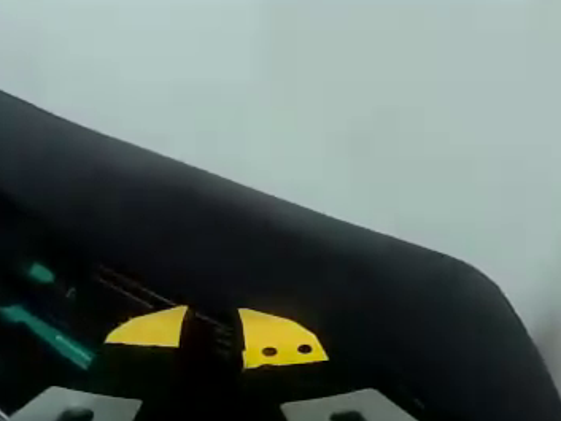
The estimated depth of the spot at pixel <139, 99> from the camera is 13.8 inches.
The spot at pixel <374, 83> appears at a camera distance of 12.2 inches.
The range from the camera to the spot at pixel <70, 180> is 8.5 inches.
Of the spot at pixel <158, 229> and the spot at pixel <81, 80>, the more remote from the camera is the spot at pixel <81, 80>.
